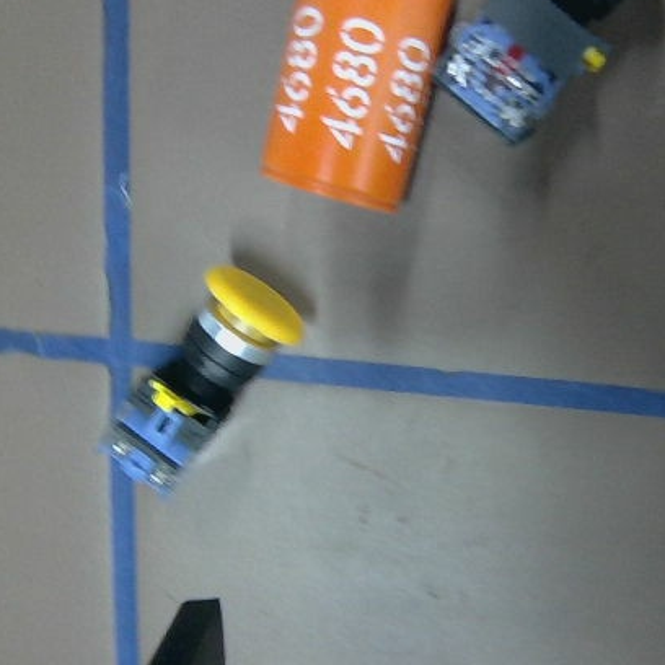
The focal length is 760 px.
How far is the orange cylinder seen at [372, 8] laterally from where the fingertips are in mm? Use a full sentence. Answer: Relative to the jaws, the side-to-side position of the orange cylinder is 18 millimetres left.
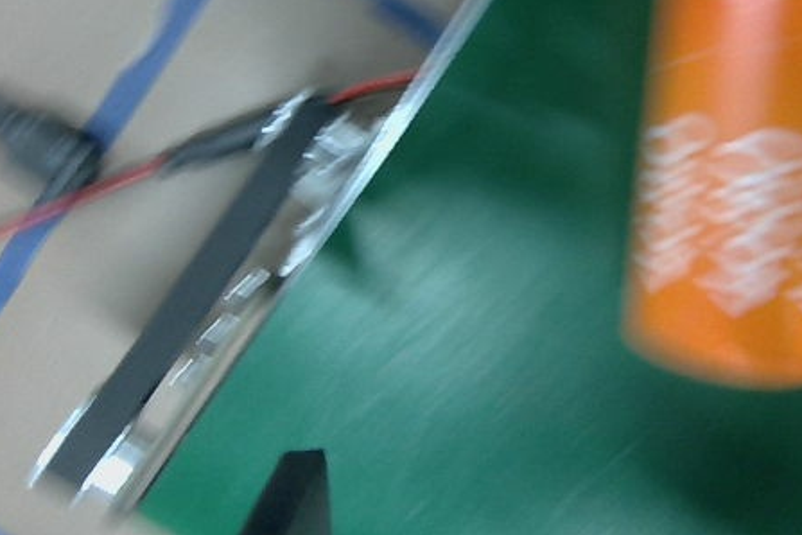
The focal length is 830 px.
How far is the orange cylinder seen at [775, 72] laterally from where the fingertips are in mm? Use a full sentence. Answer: Relative to the jaws, the side-to-side position of the orange cylinder is 44 millimetres right.
